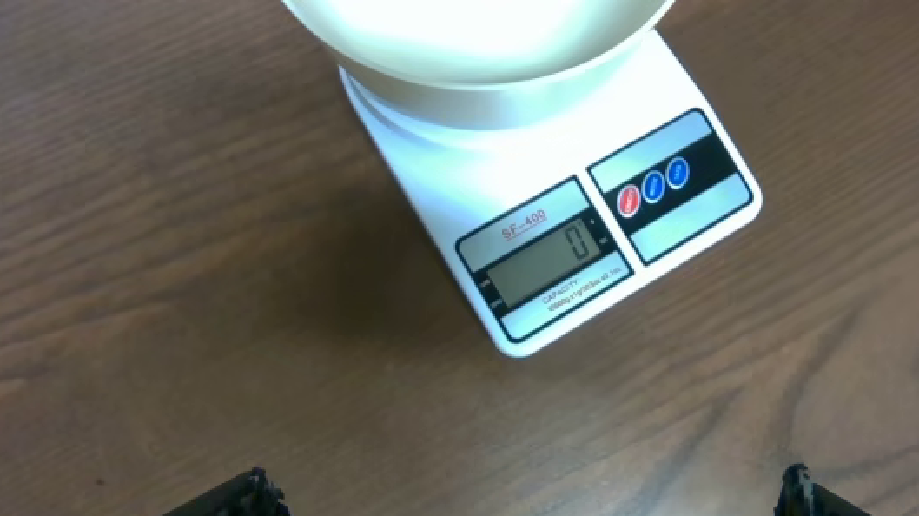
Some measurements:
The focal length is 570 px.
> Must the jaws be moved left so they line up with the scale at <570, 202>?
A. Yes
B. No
B.
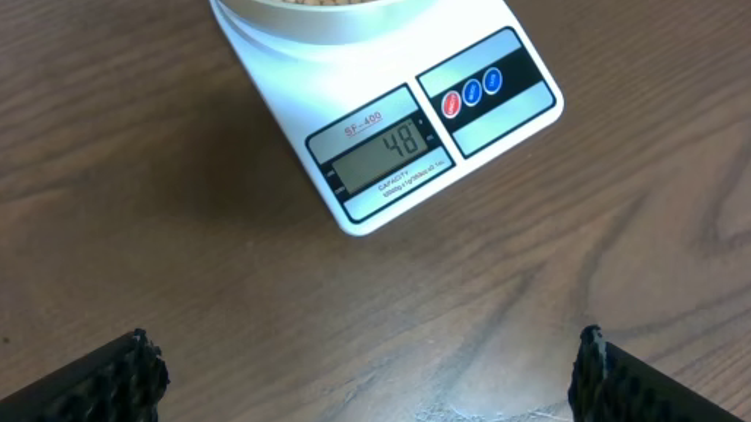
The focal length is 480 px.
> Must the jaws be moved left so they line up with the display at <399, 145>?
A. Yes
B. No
B.
